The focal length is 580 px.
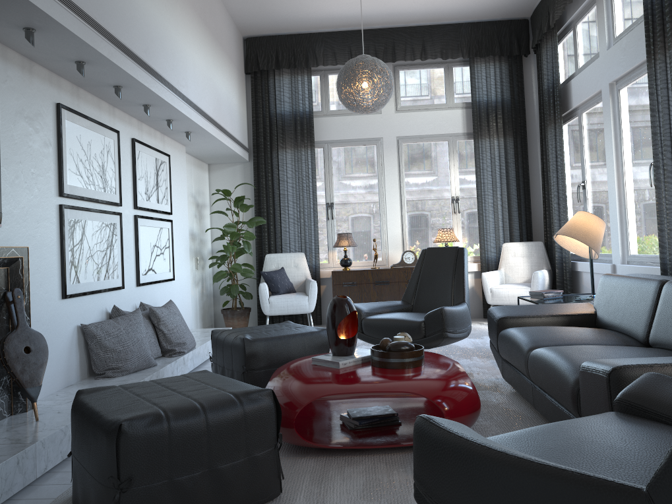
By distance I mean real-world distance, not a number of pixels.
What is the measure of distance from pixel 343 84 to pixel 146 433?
12.6 ft

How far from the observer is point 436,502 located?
1266 millimetres

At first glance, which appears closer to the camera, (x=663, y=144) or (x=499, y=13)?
(x=663, y=144)

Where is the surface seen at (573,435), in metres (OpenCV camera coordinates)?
(0.56, 0.44, 1.41)

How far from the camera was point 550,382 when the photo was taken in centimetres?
242

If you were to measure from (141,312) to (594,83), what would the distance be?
4.16 m

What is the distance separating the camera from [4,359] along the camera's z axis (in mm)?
2528

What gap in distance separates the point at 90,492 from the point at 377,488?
0.93 meters

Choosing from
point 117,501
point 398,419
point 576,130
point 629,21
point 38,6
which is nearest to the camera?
point 117,501

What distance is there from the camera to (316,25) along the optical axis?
6333 mm

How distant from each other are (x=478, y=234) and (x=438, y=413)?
13.2 feet

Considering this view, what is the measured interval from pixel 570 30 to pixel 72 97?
4.57 m

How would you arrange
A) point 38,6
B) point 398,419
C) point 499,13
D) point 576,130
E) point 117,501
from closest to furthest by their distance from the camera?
point 117,501 < point 38,6 < point 398,419 < point 576,130 < point 499,13

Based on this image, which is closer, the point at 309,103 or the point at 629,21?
the point at 629,21

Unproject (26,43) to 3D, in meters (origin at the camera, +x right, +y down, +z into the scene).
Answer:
(-1.48, -0.99, 2.75)

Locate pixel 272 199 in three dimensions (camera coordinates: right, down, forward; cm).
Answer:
(-71, -59, 657)

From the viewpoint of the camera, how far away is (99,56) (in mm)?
2974

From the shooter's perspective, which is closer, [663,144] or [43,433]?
[43,433]

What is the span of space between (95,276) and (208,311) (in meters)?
2.97

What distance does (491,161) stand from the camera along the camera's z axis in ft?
21.0

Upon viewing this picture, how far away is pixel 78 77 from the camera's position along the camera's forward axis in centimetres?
330

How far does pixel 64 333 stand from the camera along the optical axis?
324 cm

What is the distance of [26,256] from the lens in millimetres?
2763
